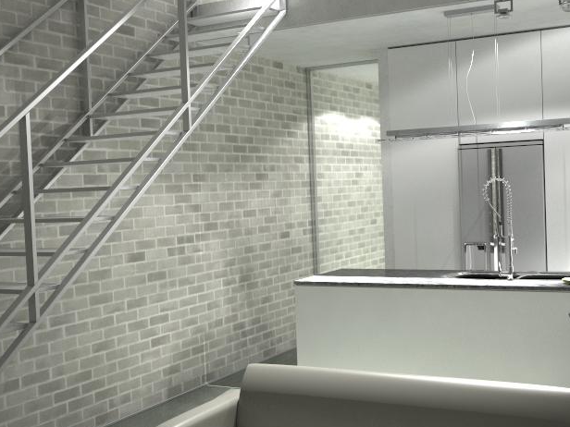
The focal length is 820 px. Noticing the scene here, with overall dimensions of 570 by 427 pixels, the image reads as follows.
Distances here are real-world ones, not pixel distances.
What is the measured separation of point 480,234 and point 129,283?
3228 mm

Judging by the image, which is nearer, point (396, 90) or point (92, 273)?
point (92, 273)

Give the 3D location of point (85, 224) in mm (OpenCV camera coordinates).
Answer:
(-1102, 59, 4532)

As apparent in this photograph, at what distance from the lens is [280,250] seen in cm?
841

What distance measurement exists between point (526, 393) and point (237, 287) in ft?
13.5

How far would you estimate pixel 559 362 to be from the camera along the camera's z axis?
212 inches

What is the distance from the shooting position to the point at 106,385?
6.03m

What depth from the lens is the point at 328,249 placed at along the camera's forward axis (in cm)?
897

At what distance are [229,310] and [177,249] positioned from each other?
3.23 feet

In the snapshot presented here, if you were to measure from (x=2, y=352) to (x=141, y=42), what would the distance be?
2660mm

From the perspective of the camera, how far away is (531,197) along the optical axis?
7.24 metres

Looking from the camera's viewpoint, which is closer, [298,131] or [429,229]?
[429,229]

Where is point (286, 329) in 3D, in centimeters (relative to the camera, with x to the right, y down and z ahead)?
(1, 120, 849)

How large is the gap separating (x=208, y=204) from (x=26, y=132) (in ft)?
10.4

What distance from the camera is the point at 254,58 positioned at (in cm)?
801

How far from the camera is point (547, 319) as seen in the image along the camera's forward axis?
5.41m

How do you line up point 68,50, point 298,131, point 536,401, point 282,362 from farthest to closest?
point 298,131
point 282,362
point 68,50
point 536,401

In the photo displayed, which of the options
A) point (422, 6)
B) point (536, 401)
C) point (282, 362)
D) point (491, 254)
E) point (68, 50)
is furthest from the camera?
point (282, 362)

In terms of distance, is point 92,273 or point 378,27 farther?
point 378,27

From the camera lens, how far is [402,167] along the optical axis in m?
7.84

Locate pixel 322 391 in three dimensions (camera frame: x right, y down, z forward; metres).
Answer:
(0.20, 0.94, 4.33)

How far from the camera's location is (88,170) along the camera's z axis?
5903 millimetres

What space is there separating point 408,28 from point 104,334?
3529mm
